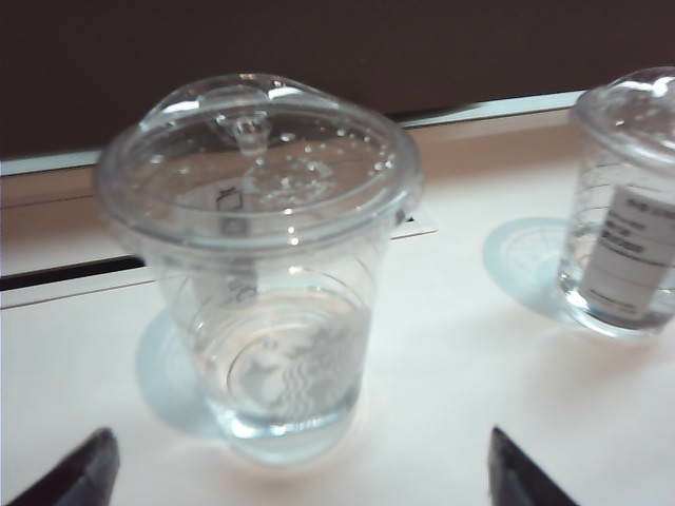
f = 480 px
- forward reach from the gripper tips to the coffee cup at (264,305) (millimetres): 163
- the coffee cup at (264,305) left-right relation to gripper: left
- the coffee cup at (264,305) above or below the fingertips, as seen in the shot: above
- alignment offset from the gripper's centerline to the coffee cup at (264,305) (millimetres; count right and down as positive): [-40, 81]
